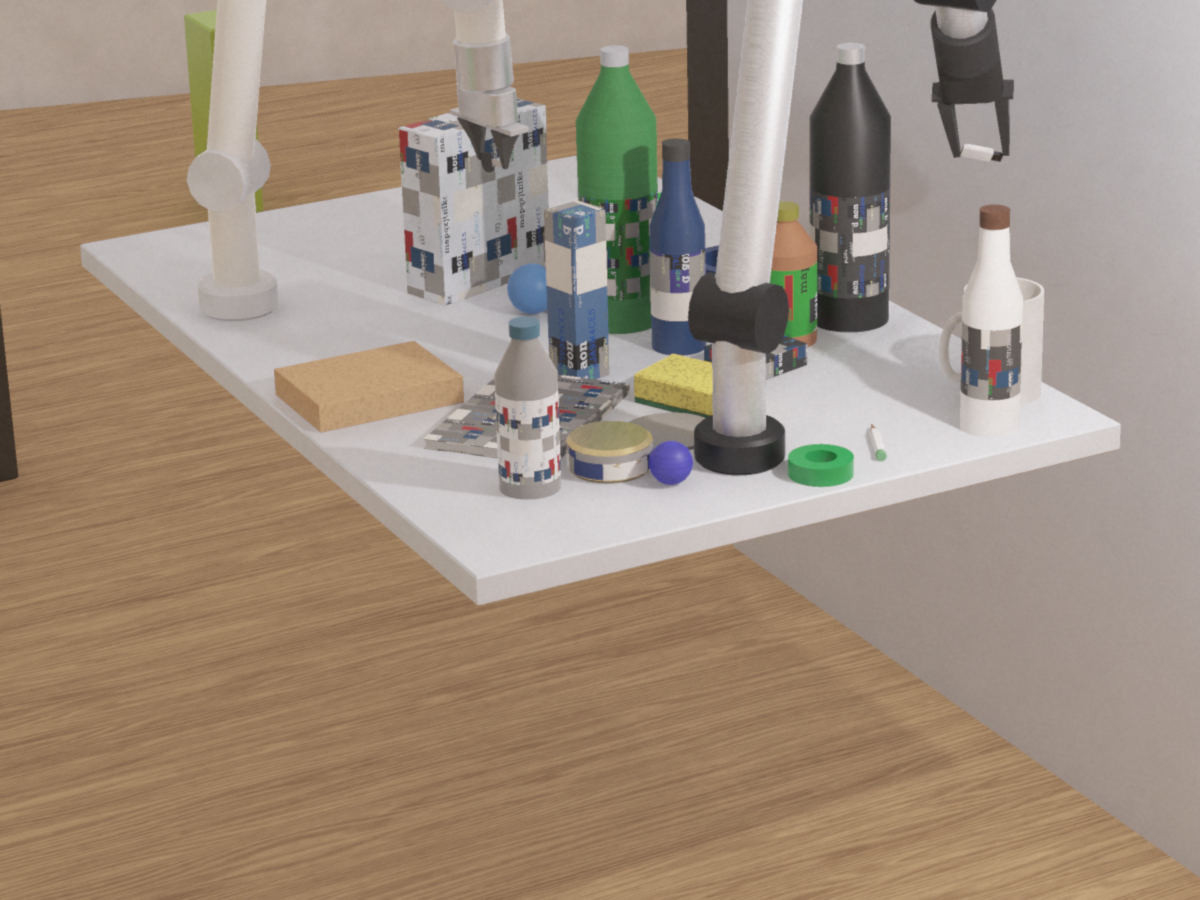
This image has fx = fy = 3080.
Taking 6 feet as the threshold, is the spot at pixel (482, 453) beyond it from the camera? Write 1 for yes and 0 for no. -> 1
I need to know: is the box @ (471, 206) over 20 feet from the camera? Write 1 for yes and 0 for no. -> 0
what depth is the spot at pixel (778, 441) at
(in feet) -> 9.9 feet
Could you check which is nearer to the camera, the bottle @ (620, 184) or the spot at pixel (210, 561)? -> The bottle @ (620, 184)
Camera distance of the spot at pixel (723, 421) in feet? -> 9.9 feet
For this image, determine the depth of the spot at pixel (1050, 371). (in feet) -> 11.7 feet
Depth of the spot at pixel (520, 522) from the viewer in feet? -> 9.6 feet
